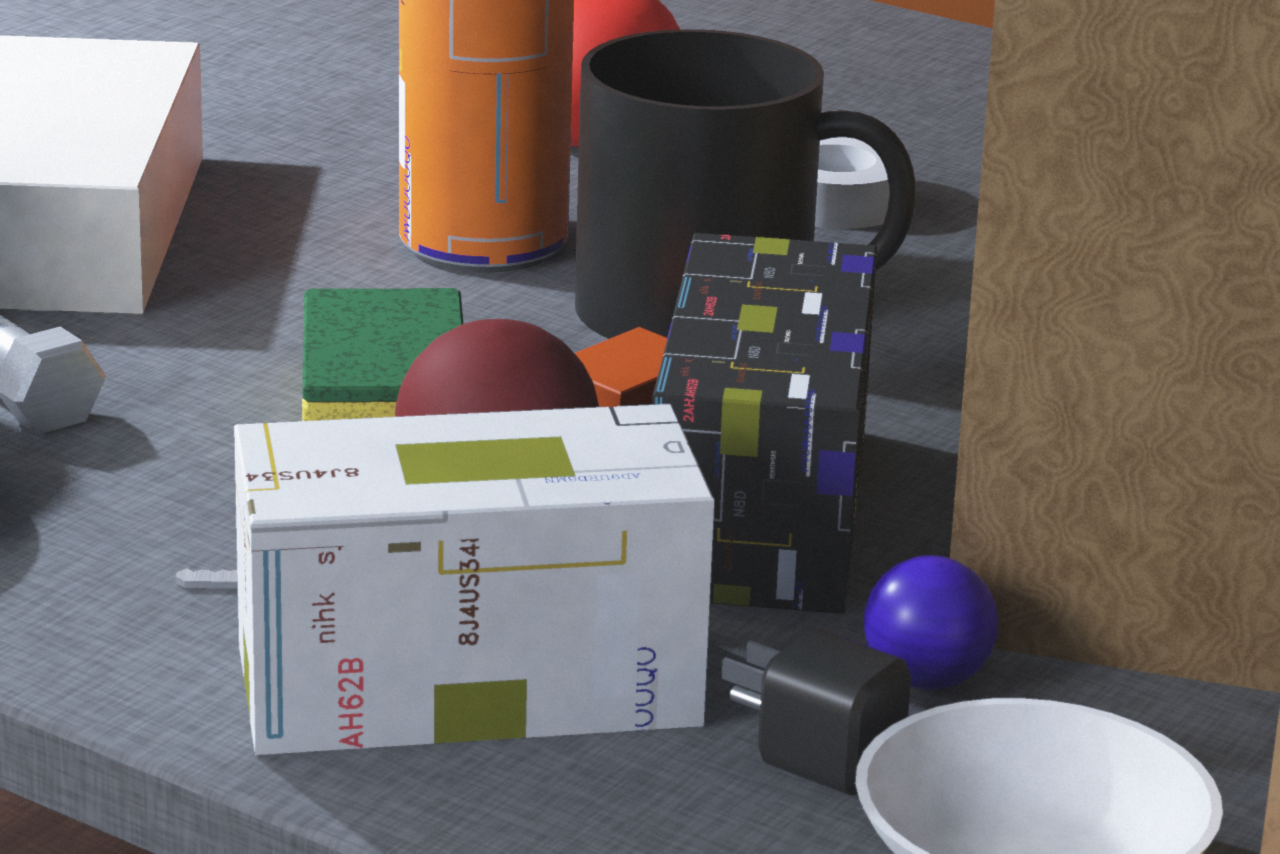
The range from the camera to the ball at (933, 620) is 966 mm.
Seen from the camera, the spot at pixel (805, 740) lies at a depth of 929 mm.
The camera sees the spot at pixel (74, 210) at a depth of 1206 mm.
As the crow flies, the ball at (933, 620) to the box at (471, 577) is 139 mm.
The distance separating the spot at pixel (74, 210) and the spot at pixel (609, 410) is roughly 306 mm.
